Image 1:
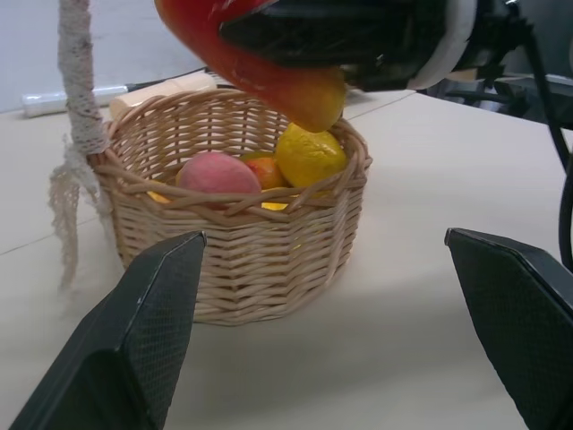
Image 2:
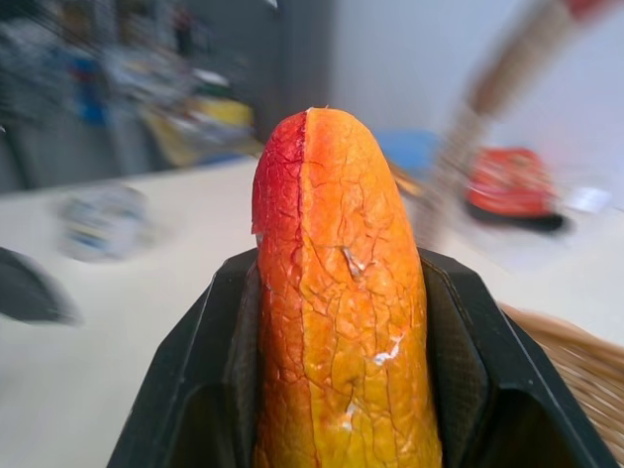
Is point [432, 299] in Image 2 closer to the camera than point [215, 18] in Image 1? Yep
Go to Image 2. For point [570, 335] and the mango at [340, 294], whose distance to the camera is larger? Point [570, 335]
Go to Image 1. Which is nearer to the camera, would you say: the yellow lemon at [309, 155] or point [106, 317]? Point [106, 317]
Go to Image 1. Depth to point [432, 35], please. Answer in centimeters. 15.8 cm
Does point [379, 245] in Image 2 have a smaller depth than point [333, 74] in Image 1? Yep
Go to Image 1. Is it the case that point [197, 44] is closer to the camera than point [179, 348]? Nope
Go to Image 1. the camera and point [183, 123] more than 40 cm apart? Nope
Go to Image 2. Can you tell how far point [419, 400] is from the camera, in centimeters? 6.3 cm
